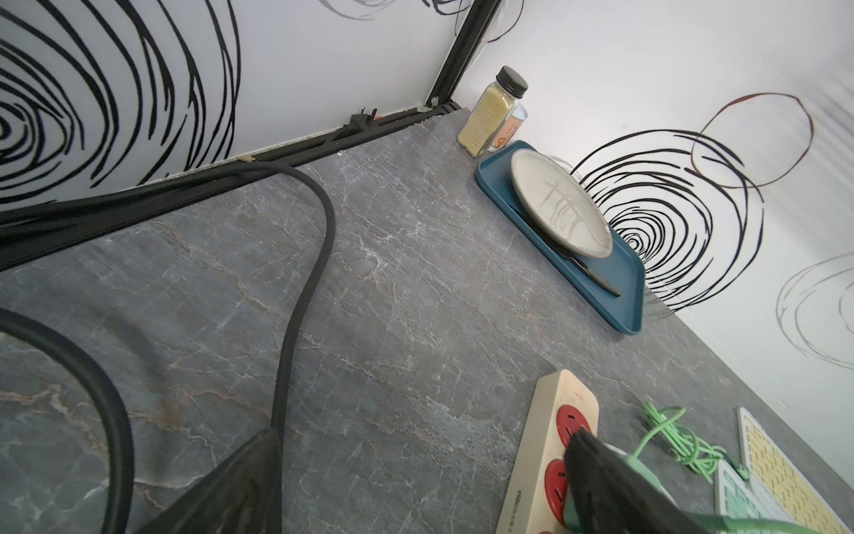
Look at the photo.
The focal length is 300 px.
Input: If the end effector travels 6 cm straight along where it's pointed, does it stop short of the power strip?
Output: yes
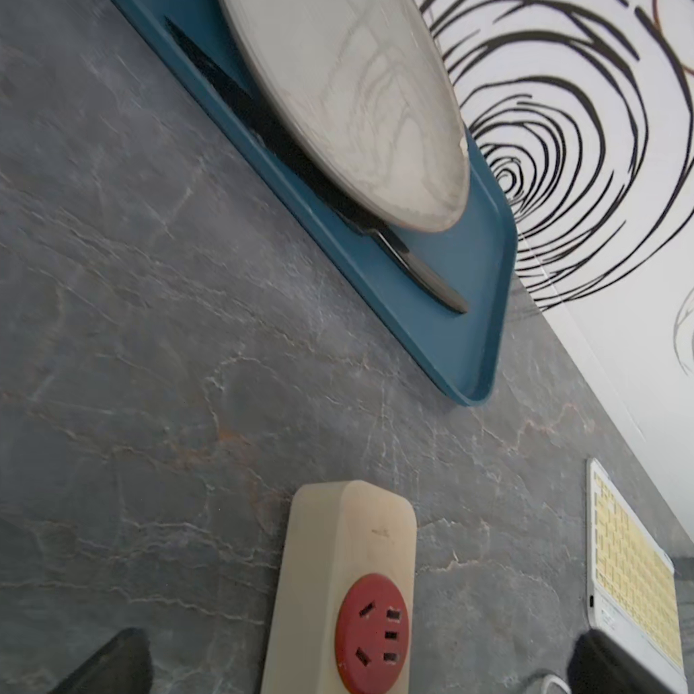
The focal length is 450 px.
Input: If the end effector travels 40 cm straight along where it's pointed, does it stop short of the tray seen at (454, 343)?
Output: no
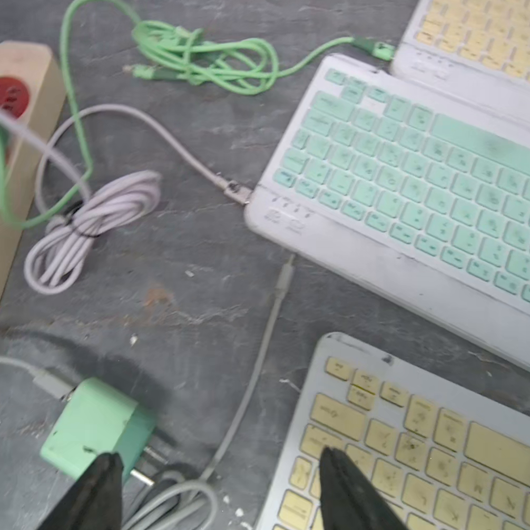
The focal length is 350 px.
Input: If the end effector travels 10 cm straight along where it's pointed, does it stop short of the teal adapter seen at (103, 422)?
Output: no
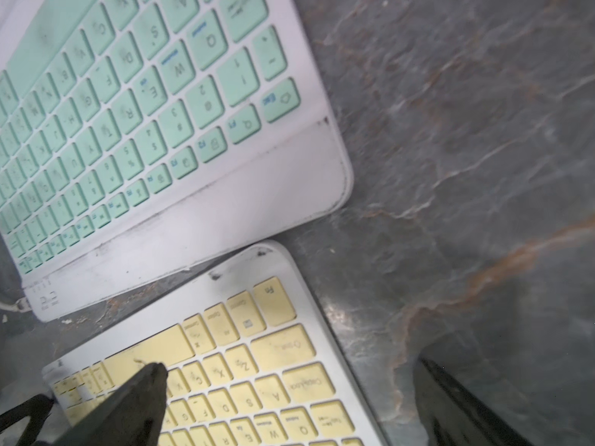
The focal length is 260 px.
Input: If the end effector travels 12 cm straight along where it's pointed, does it stop short of the green keyboard seen at (129, 93)?
Output: no
